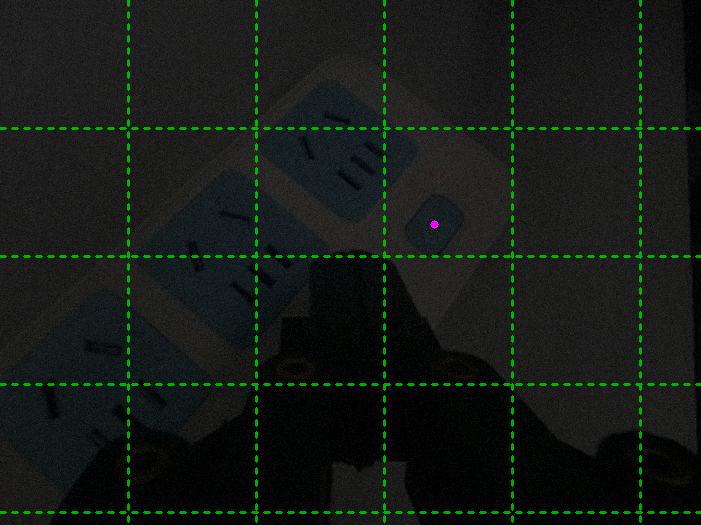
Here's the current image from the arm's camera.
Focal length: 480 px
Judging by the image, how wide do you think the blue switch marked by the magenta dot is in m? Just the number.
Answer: 0.011
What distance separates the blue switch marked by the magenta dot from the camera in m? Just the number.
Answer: 0.125
